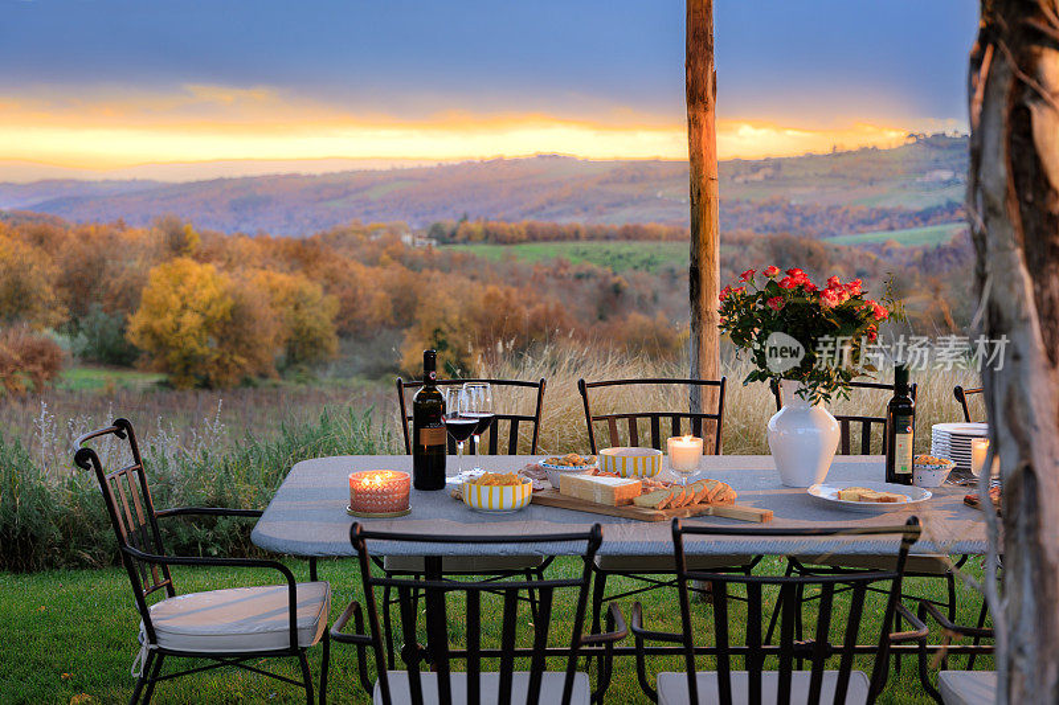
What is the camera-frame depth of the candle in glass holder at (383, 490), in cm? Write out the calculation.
Edge pixels: (349, 493), (410, 493)
Physical size across the view ≈ 13.5 cm
Apparent size = 410 − 349 = 61 px
Focal length ≈ 980 px
Depth = focal length × physical size / apparent size = 980 × 13.5 / 61 = 216.9 cm
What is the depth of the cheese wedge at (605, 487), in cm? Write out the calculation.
Edge pixels: (559, 487), (641, 493)
Physical size across the view ≈ 18.8 cm
Apparent size = √((641 − 559)² + (493 − 487)²) = 82 px
Depth = focal length × physical size / apparent size = 980 × 18.8 / 82 = 224.7 cm
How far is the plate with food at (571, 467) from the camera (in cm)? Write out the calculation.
Edge pixels: (546, 477), (595, 457)
Physical size across the view ≈ 13.5 cm
Apparent size = √((595 − 546)² + (477 − 457)²) = 53 px
Depth = focal length × physical size / apparent size = 980 × 13.5 / 53 = 249.6 cm
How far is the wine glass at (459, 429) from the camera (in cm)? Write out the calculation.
Edge pixels: (452, 387), (460, 473)
Physical size across the view ≈ 21.1 cm
Apparent size = √((460 − 452)² + (473 − 387)²) = 86 px
Depth = focal length × physical size / apparent size = 980 × 21.1 / 86 = 240.4 cm
